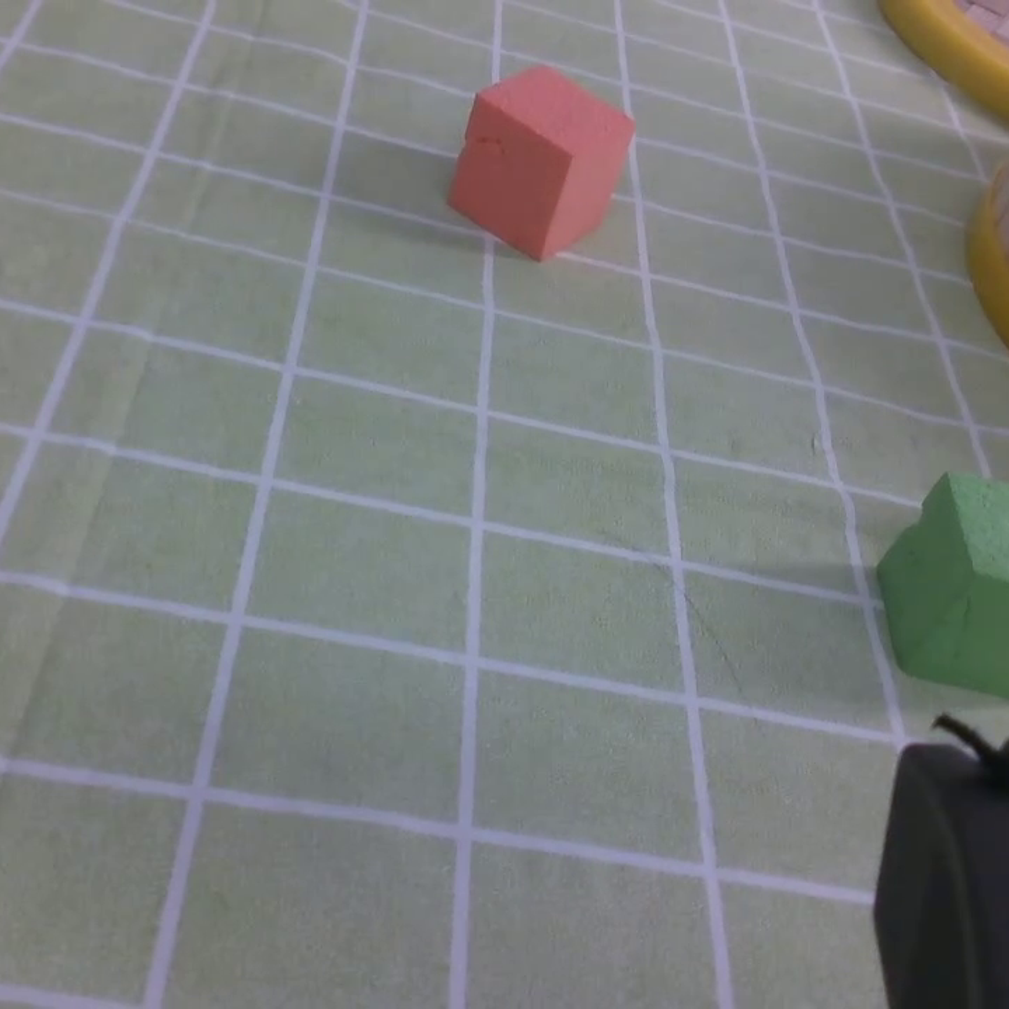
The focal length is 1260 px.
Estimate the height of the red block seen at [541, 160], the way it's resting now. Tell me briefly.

It's 3.6 cm tall.

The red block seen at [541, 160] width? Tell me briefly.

4.7 cm wide.

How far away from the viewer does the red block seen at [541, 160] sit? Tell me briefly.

34.0 cm from the camera.

